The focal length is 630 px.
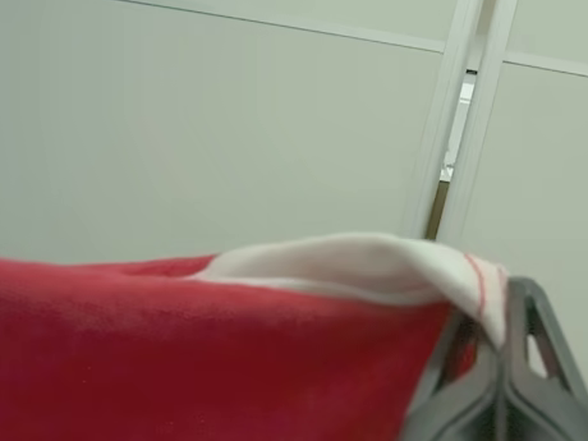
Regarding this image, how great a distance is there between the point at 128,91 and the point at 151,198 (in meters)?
0.16

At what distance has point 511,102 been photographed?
839 mm

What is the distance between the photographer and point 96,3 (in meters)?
1.04

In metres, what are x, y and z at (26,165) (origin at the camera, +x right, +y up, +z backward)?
(-0.354, 0.074, -1.003)

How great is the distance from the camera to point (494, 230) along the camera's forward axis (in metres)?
0.80

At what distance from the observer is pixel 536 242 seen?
779 millimetres

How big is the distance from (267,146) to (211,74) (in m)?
0.14

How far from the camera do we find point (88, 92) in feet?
3.29

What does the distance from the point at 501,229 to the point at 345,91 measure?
0.936ft

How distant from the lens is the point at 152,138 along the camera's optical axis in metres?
0.95

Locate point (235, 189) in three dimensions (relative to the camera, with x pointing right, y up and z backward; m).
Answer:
(-0.071, 0.040, -0.898)

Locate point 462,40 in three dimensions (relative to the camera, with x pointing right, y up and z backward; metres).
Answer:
(0.228, 0.251, -0.855)

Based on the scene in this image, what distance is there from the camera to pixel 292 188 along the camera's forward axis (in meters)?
0.88

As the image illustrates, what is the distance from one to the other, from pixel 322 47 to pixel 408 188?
0.24m

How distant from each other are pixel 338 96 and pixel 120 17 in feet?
1.15

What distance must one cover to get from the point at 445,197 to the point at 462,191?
0.02 metres

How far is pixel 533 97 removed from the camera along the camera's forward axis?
2.728 feet

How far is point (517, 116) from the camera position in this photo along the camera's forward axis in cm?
83.2
